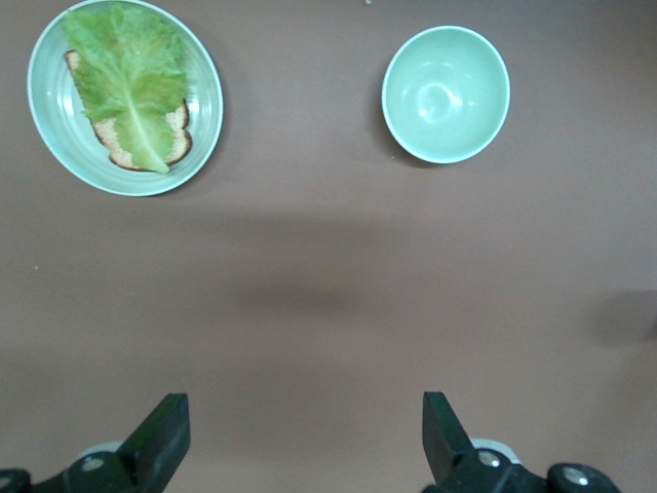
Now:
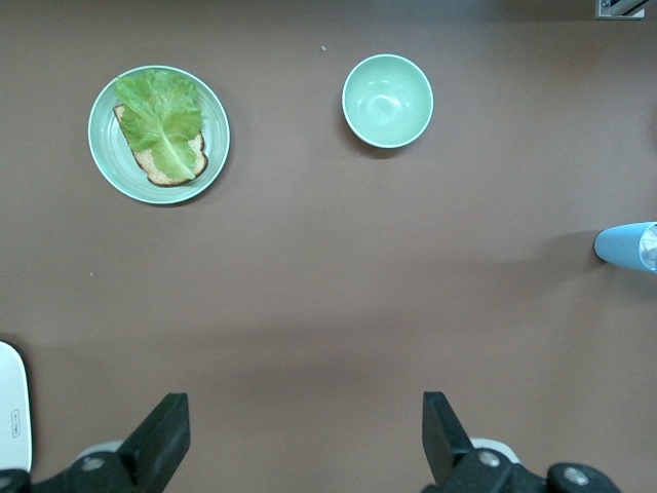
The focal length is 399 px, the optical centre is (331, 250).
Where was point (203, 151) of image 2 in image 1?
[187, 129]
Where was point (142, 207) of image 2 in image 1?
[100, 196]
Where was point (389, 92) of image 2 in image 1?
[449, 81]
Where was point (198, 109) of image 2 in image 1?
[182, 71]
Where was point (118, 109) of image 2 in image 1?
[71, 56]
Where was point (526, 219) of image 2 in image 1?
[589, 267]
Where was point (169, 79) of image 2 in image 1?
[145, 22]
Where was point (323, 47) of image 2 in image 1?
[368, 1]
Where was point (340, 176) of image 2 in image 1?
[364, 183]
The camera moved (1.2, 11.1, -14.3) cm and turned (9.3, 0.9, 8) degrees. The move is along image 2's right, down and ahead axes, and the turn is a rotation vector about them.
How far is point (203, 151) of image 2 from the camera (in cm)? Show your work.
Same point in image 1: (187, 129)
Lens distortion: small
Without the rotation = (187, 129) rotated by (-9.3, -0.9, -8) degrees = (174, 217)
Parallax in y = 217 − 151 = 66 px
Pixels from centre = 217 − 250 = -33 px
Depth = (focal length × move down − pixels from centre × move ahead) / parallax = (399 × 11.1 − (-33) × (-14.3)) / 66 = (4428.9 − 471.9) / 66 = 3957 / 66 = 60.0 cm
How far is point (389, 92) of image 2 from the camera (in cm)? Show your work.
Same point in image 1: (449, 81)
Lens distortion: small
Without the rotation = (449, 81) rotated by (-9.3, -0.9, -8) degrees = (417, 140)
Parallax in y = 140 − 92 = 48 px
Pixels from centre = 140 − 250 = -110 px
Depth = (focal length × move down − pixels from centre × move ahead) / parallax = (399 × 11.1 − (-110) × (-14.3)) / 48 = (4428.9 − 1573) / 48 = 2855.9 / 48 = 59.5 cm
